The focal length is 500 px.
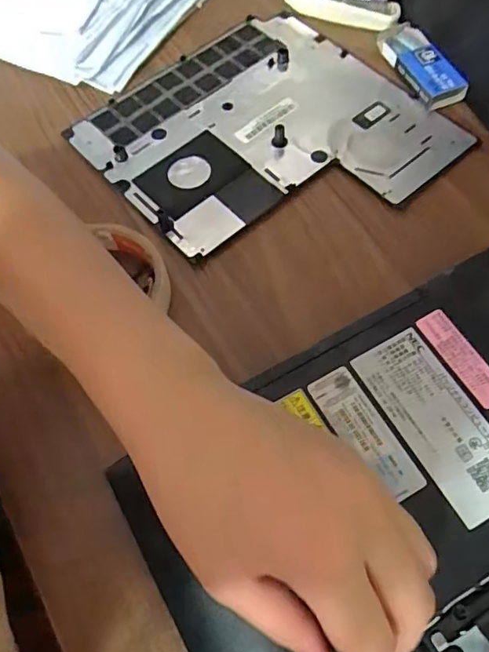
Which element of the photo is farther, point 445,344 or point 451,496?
point 445,344

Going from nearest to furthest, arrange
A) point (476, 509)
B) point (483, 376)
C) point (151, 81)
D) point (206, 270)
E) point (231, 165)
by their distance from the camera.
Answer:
point (476, 509), point (483, 376), point (206, 270), point (231, 165), point (151, 81)

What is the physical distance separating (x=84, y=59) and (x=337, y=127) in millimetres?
207

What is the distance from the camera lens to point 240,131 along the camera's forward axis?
0.377 m

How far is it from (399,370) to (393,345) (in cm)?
1.4

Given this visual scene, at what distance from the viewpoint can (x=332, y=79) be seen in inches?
15.62

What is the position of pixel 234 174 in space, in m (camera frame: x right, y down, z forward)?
(-0.006, -0.103, 0.362)

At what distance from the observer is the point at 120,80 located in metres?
0.415

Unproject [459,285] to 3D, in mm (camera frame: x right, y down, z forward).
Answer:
(117, -20, 271)

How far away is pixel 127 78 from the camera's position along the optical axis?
0.420m

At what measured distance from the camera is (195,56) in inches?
16.39

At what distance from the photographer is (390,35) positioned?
0.411 meters

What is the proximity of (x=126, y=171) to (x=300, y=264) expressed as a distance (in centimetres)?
14.3

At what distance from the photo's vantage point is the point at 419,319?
261 mm

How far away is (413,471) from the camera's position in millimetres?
225

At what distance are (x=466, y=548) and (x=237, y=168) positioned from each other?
0.279 m

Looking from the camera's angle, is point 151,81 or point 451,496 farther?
point 151,81

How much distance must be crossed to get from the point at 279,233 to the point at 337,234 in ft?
0.123

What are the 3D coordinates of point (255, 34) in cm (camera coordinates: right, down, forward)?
(1.0, -23.2, 43.3)

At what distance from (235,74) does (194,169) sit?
102mm

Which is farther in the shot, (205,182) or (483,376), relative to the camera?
(205,182)

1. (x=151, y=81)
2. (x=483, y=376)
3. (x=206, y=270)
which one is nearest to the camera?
(x=483, y=376)

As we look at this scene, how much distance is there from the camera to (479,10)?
38.5 centimetres
